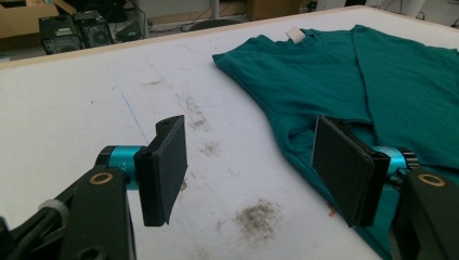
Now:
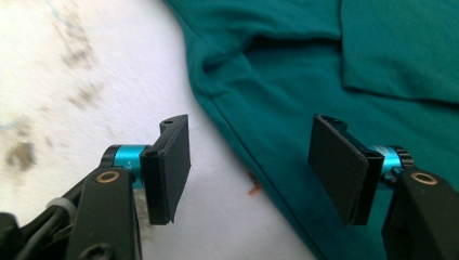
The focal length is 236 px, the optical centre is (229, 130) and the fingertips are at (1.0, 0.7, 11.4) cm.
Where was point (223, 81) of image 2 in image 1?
[301, 145]
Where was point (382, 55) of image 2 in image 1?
[402, 136]
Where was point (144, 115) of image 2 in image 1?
[250, 163]
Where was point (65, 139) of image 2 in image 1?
[203, 173]
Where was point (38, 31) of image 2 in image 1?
[169, 106]
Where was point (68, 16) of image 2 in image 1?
[186, 98]
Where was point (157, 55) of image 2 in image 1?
[250, 126]
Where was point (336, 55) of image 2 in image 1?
[370, 134]
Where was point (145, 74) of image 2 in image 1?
[245, 137]
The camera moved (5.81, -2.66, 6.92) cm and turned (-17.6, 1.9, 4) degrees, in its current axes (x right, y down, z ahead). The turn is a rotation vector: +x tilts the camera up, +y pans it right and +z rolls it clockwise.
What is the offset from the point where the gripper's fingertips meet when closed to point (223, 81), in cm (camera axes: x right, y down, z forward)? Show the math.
In image 1: (301, 145)
Lens distortion: small
Corrected for the turn = (301, 145) rotated by (17.6, -1.9, -4) degrees = (293, 67)
Parallax in x = 293 - 223 = 70 px
Pixels from centre = 293 - 229 = 64 px
Depth = (focal length * move right - pixels from centre * move ahead) / parallax = (236 * 5.81 - 64 * 6.92) / 70 = (1371.16 - 442.88) / 70 = 928.28 / 70 = 13.3 cm
Right of the camera = (x - centre x) * depth / focal length = (223 - 229) * 13.3 / 236 = -0.3 cm
Down from the camera = (y - centre y) * depth / focal length = (81 - 130) * 13.3 / 236 = -2.8 cm
From the fingertips = (right, down, depth) - fingertips = (-0.3, -2.8, 13.3) - (1.0, 0.7, 11.4) = (-1.3, -3.5, 1.9) cm
Between the fingers? no
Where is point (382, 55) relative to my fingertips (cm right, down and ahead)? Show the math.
In image 1: (402, 136)
Lens distortion: small
Corrected for the turn = (402, 136) rotated by (17.6, -1.9, -4) degrees = (396, 50)
Parallax in x = 396 - 382 = 14 px
Pixels from centre = 396 - 229 = 167 px
Depth = (focal length * move right - pixels from centre * move ahead) / parallax = (236 * 5.81 - 167 * 6.92) / 14 = (1371.16 - 1155.64) / 14 = 215.52 / 14 = 15.4 cm
Right of the camera = (x - centre x) * depth / focal length = (382 - 229) * 15.4 / 236 = 10.0 cm
Down from the camera = (y - centre y) * depth / focal length = (55 - 130) * 15.4 / 236 = -4.9 cm
From the fingertips = (right, down, depth) - fingertips = (10.0, -4.9, 15.4) - (1.0, 0.7, 11.4) = (9.0, -5.6, 4.0) cm
Between the fingers? no
